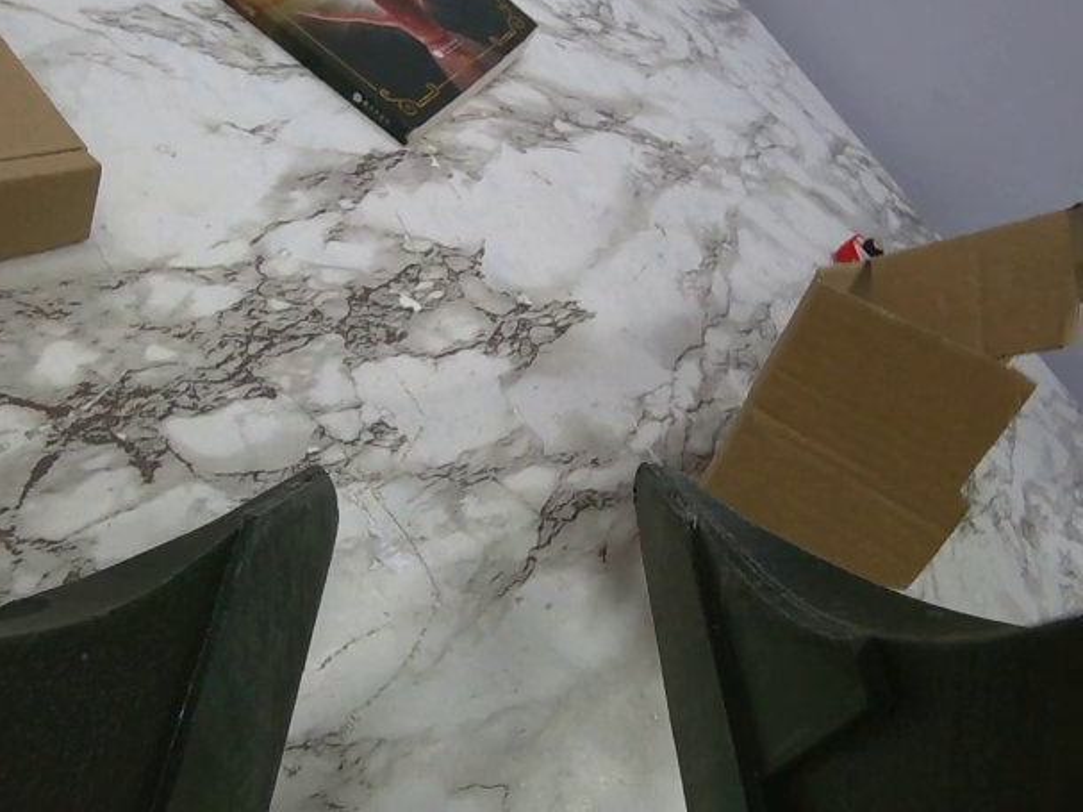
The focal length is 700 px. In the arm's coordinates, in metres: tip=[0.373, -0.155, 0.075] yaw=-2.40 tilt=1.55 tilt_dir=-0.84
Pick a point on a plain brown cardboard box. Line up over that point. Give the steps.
Plain brown cardboard box: pixel (18, 170)
Going straight down, the gripper lands at: (376, 586)
Offset right in the picture ≈ -0.113 m
Offset up in the picture ≈ 0.067 m
Picture right, in the arm's axes = (cos(yaw), sin(yaw)) = (cos(-2.40), sin(-2.40)) = (-0.737, -0.675)
Picture up, in the arm's axes = (-sin(yaw), cos(yaw)) = (0.675, -0.737)
Move = offset right × picture right + offset up × picture up = -0.113 × (-0.737, -0.675) + 0.067 × (0.675, -0.737) = (0.129, 0.027) m
New position = tip + move = (0.373, -0.155) + (0.129, 0.027) = (0.502, -0.128) m
Distance to move = √(0.129² + 0.027²) = 0.132 m
Lined up before moving (within 0.02 m)? 0.132 ≥ 0.02, so no
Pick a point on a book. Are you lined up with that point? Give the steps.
Book: pixel (407, 34)
Going straight down, the gripper lands at: (376, 586)
Offset right in the picture ≈ -0.026 m (measured in the arm's xy plane; from this camera angle, the point appears right of the landing spot)
Offset up in the picture ≈ 0.260 m
Picture right, in the arm's axes = (cos(yaw), sin(yaw)) = (cos(-2.40), sin(-2.40)) = (-0.737, -0.675)
Picture up, in the arm's axes = (-sin(yaw), cos(yaw)) = (0.675, -0.737)
Move = offset right × picture right + offset up × picture up = -0.026 × (-0.737, -0.675) + 0.260 × (0.675, -0.737) = (0.195, -0.174) m
New position = tip + move = (0.373, -0.155) + (0.195, -0.174) = (0.568, -0.329) m
Distance to move = √(0.195² + (-0.174)²) = 0.261 m
Lined up (within 0.02 m)? 0.261 ≥ 0.02, so no
